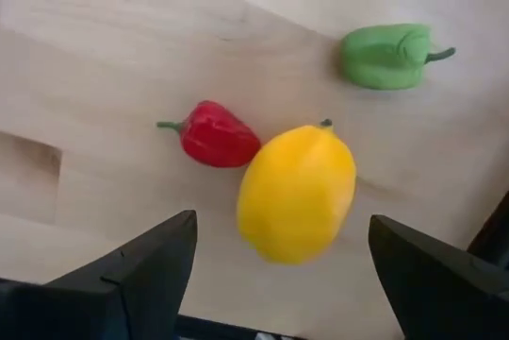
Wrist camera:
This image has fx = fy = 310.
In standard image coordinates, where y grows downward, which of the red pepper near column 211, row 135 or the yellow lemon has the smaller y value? The red pepper.
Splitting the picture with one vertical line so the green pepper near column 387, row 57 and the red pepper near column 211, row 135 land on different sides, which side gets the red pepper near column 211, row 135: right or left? Left.
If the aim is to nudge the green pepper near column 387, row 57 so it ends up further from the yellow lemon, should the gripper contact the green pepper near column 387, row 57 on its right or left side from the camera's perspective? Left.
